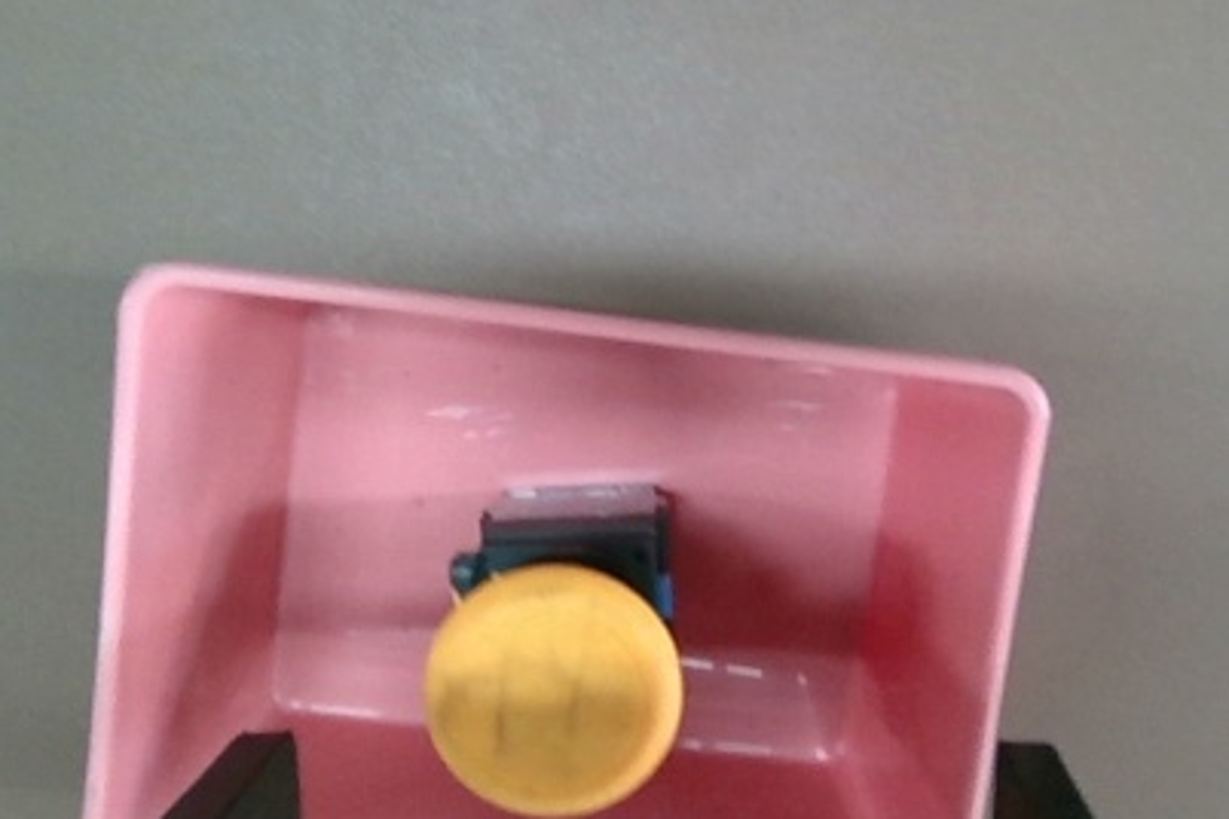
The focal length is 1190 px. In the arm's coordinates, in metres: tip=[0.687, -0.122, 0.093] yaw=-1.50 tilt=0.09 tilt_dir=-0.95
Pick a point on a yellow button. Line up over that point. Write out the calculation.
Yellow button: at (554, 670)
Where the gripper would land: (655, 724)
Gap right in the image ≈ -0.014 m
Gap up in the image ≈ 0.010 m
Image right, in the arm's axes = (cos(yaw), sin(yaw)) = (cos(-1.50), sin(-1.50)) = (0.071, -0.997)
Image up, in the arm's axes = (-sin(yaw), cos(yaw)) = (0.997, 0.071)
Move = gap right · image right + gap up · image up = -0.014 · (0.071, -0.997) + 0.010 · (0.997, 0.071) = (0.009, 0.015) m
Target = tip + move = (0.687, -0.122) + (0.009, 0.015) = (0.696, -0.107) m
Length of the move = √(0.009² + 0.015²) = 0.017 m
Lined up already (within 0.02 m)? 0.017 < 0.02, so yes
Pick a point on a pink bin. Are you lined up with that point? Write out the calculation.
Pink bin: at (316, 435)
Where the gripper would land: (655, 724)
Gap right in the image ≈ -0.070 m
Gap up in the image ≈ 0.035 m
Image right, in the arm's axes = (cos(yaw), sin(yaw)) = (cos(-1.50), sin(-1.50)) = (0.071, -0.997)
Image up, in the arm's axes = (-sin(yaw), cos(yaw)) = (0.997, 0.071)
Move = gap right · image right + gap up · image up = -0.070 · (0.071, -0.997) + 0.035 · (0.997, 0.071) = (0.030, 0.072) m
Target = tip + move = (0.687, -0.122) + (0.030, 0.072) = (0.717, -0.050) m
Length of the move = √(0.030² + 0.072²) = 0.078 m
Lined up (within 0.02 m)? 0.078 ≥ 0.02, so no
